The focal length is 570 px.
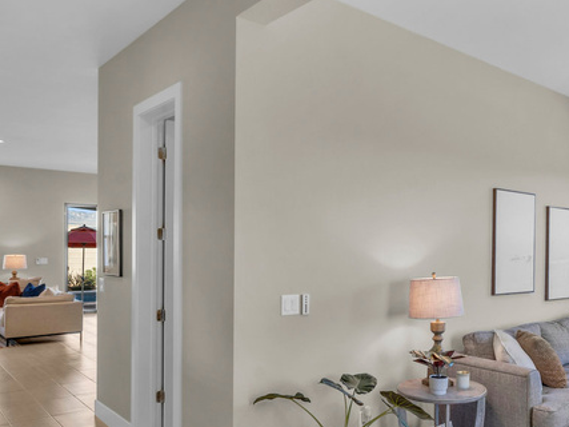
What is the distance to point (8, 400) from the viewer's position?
5764 mm

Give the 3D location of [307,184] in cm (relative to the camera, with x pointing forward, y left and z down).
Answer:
(331, -16, -16)

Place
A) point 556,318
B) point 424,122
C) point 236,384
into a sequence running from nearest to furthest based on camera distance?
point 236,384, point 424,122, point 556,318

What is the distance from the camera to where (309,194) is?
10.9 ft

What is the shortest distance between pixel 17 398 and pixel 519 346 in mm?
4584

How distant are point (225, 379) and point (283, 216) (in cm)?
91

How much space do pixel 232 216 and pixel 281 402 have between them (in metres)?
1.05

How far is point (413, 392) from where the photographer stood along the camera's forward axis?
124 inches

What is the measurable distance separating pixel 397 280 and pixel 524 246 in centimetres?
153

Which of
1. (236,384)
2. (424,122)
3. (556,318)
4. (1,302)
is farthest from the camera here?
(1,302)

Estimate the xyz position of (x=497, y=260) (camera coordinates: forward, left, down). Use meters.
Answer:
(4.26, -1.71, 0.38)

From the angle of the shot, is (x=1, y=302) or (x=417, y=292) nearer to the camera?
(x=417, y=292)

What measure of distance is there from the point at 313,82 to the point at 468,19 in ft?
3.61

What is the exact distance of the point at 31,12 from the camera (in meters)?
3.97

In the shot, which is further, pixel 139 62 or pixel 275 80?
pixel 139 62

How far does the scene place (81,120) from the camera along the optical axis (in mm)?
7162

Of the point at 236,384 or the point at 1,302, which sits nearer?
the point at 236,384

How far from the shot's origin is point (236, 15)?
305cm

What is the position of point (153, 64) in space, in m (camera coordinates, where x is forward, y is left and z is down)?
(4.07, 0.77, -0.94)

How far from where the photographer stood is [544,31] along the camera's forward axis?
3.55 meters

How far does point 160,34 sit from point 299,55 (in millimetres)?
1074

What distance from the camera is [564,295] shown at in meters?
4.81

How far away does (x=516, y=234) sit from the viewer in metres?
4.42
